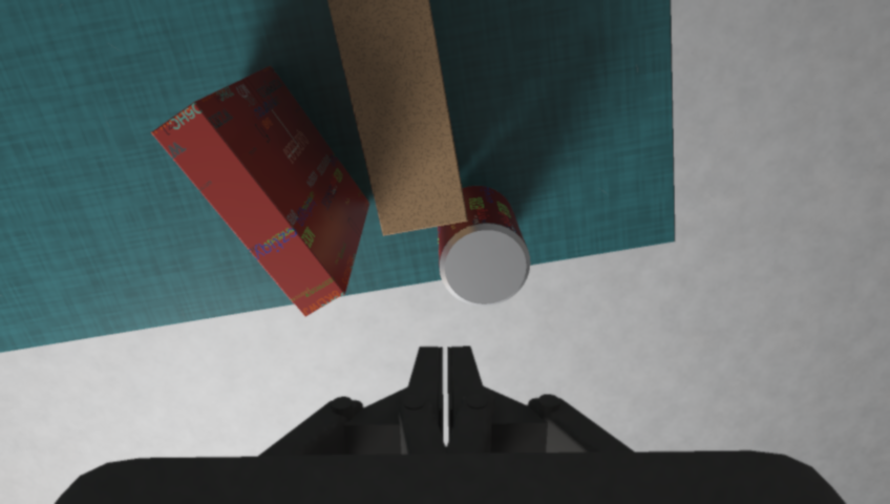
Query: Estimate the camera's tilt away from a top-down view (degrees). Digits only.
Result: 23
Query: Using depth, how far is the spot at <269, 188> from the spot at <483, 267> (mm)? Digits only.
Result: 184
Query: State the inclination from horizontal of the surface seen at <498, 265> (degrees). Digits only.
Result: 0
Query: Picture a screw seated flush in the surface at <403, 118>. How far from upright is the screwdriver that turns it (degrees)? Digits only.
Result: 0
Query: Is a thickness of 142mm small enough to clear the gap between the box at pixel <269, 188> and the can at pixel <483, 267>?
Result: No
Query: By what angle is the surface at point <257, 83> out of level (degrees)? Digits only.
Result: 90
